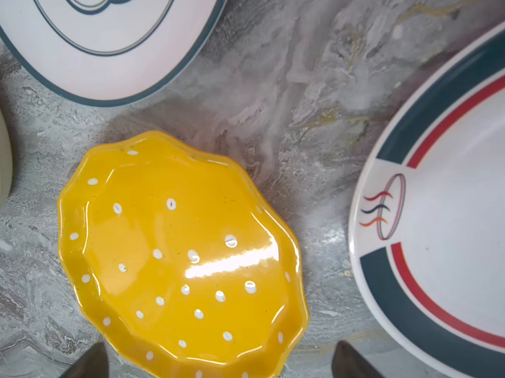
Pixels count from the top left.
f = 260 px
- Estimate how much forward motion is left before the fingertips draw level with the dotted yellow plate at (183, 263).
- Around 3.8 in to go.
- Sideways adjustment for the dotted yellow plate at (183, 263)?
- Looks like 1.0 in to the left.
